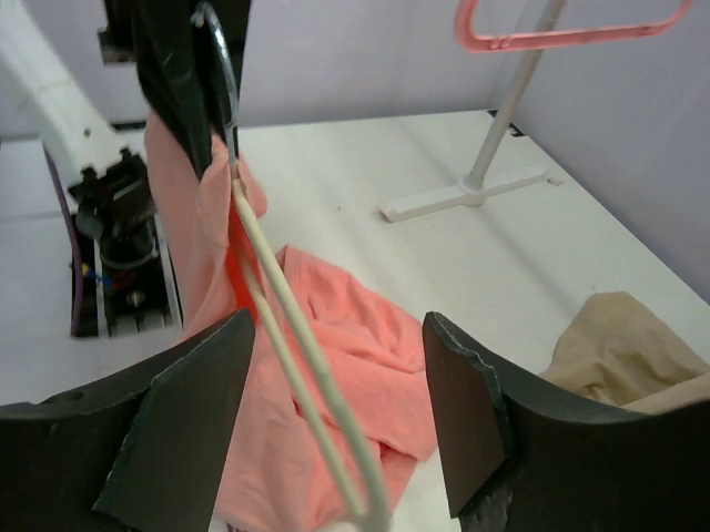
how far past the point at (201, 367) is the point at (293, 234), depth-wise
(Unit: inches) No need to be exact.
Answer: 21 inches.
how far past the point at (338, 378) is the point at (11, 223), depth-wise
(Unit: inches) No need to be exact.
Answer: 6 inches.
how far past the point at (484, 443) is the point at (637, 196), depth-wise
(Unit: inches) No need to be exact.
Answer: 27 inches.
From the camera, how far is the point at (1, 157) (inches)? No need to be exact.
Answer: The depth is 26 inches.
Between the point at (637, 196) and the point at (11, 223), how far is it (inches)? No need to be exact.
Answer: Roughly 39 inches.
The point at (484, 443) to the point at (1, 157), how far (inches)? No need to be exact.
Answer: They're about 33 inches apart.
